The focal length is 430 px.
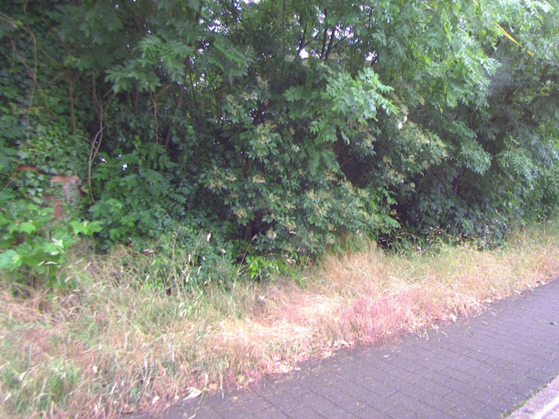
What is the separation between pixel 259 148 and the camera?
405 centimetres

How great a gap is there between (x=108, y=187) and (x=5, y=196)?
85 cm

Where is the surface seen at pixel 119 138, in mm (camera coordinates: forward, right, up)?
(4399, -1568, 679)

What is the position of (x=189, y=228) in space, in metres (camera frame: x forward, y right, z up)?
(4.79, -0.97, -0.20)

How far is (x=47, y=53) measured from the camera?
3693mm

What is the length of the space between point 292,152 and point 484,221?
571cm

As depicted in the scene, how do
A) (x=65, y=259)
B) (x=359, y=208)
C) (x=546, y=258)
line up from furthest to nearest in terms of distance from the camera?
(x=546, y=258)
(x=359, y=208)
(x=65, y=259)

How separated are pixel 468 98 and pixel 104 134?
5162 millimetres

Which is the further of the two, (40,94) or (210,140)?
(210,140)

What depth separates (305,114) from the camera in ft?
14.6

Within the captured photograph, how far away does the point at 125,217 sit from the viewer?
432 centimetres

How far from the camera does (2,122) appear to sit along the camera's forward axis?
3827mm

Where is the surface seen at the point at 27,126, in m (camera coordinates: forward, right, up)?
(3.91, -2.17, 0.69)

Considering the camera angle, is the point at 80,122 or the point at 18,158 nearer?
the point at 18,158

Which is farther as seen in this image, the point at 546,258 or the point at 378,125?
the point at 546,258

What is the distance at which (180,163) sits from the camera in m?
4.73

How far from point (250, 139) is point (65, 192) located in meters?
1.77

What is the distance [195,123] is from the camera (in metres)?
4.75

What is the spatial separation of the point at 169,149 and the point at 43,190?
1.29 meters

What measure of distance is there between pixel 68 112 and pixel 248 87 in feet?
5.72

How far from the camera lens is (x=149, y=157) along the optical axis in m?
4.72

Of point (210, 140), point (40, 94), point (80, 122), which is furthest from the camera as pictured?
point (210, 140)

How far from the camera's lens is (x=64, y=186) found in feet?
13.9
